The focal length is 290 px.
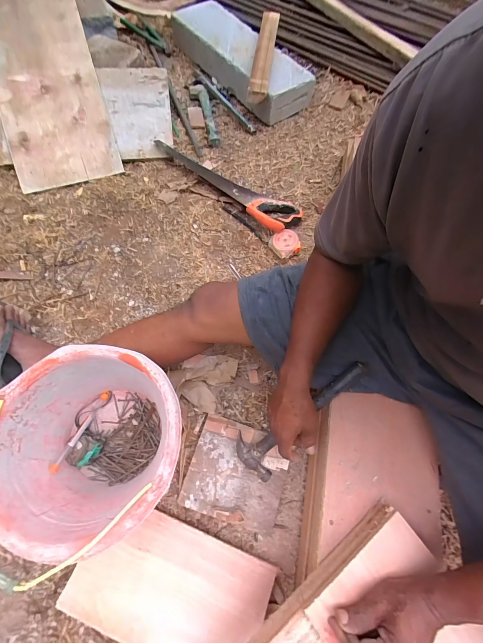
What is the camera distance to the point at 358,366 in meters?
0.515

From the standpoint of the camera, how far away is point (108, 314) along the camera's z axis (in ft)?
2.420

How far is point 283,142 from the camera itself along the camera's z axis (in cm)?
102.2

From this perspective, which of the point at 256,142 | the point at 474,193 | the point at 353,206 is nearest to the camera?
the point at 474,193

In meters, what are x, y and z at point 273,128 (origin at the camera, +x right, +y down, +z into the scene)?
(0.114, -0.692, 1.043)

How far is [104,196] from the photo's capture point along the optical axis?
0.922 m

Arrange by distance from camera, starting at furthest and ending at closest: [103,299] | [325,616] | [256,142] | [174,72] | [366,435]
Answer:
[174,72] > [256,142] > [103,299] > [366,435] > [325,616]

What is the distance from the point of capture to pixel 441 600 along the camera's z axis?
0.349 meters

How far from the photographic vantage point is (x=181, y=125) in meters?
1.068

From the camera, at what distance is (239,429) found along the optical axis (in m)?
0.623

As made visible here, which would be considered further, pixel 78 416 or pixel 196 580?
pixel 78 416

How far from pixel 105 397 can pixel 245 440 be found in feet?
1.037

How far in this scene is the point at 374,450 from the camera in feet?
1.655

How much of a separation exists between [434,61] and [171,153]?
95.0 cm

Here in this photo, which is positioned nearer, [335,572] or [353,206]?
[353,206]

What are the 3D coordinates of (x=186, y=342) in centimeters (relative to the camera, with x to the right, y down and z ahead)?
(-10.7, 4.2, 56.8)

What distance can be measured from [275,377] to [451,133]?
1.874 ft

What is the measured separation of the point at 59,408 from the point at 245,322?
1.314 ft

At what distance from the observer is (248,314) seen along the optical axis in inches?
19.76

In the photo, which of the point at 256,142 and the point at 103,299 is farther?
the point at 256,142

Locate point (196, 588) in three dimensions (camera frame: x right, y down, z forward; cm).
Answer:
(-7.9, 46.6, 51.0)

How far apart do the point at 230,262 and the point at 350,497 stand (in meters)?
0.609

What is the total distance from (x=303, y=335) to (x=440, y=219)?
250 millimetres
